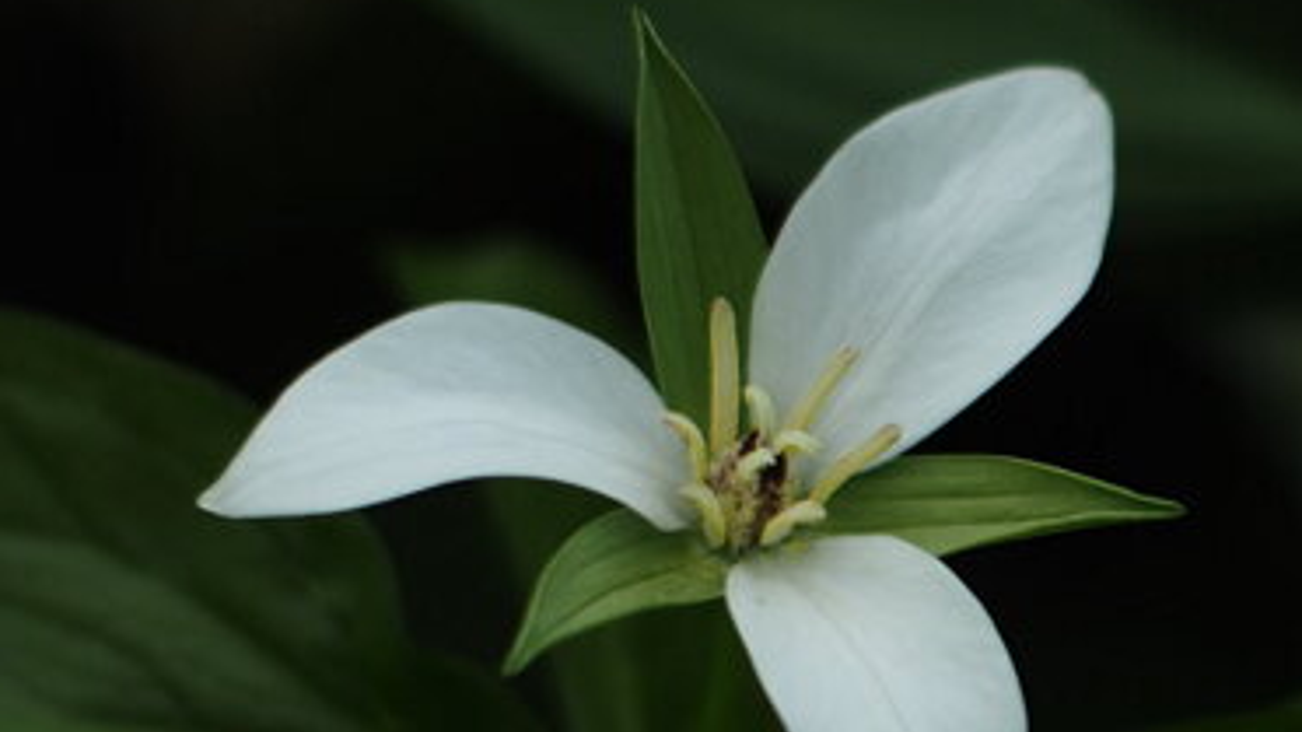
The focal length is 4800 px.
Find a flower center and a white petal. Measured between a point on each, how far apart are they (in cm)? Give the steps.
Flower center: at (764, 450), depth ≈ 36.4 cm
White petal: at (460, 418), depth ≈ 34.7 cm
Difference in the image plane ≈ 2.0 cm
Depth difference = 36.4 − 34.7 = 1.7 cm
Straight-line distance = √(difference in the image plane² + depth difference²) = √(2.0² + 1.7²) = 2.6 cm
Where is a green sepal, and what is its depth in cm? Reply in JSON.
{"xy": [684, 225], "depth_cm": 36.9}
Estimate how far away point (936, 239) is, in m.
0.371
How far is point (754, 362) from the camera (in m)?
0.374
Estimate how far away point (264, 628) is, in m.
0.406
